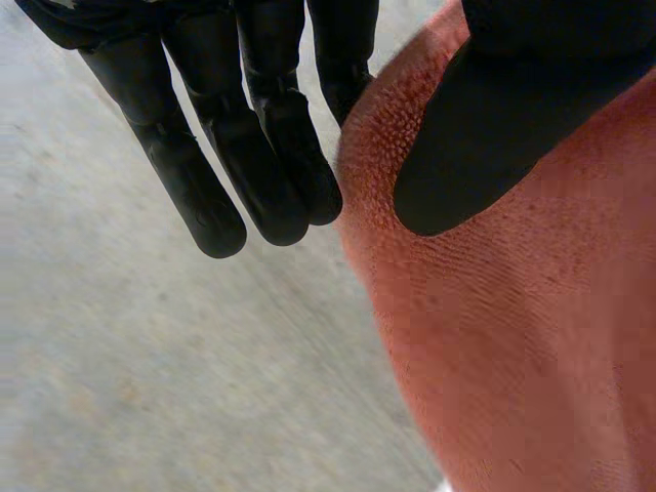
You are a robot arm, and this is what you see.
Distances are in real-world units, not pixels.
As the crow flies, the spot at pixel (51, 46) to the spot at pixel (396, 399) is 830mm.
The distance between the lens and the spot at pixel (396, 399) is 625mm.
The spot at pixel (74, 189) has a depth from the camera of 631mm.
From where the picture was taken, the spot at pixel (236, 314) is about 620mm away.
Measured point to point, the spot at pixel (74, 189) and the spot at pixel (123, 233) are 108mm apart.
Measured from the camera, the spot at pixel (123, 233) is 624mm away.
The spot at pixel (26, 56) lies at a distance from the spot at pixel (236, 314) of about 569mm.
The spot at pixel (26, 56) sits 678mm from the camera.
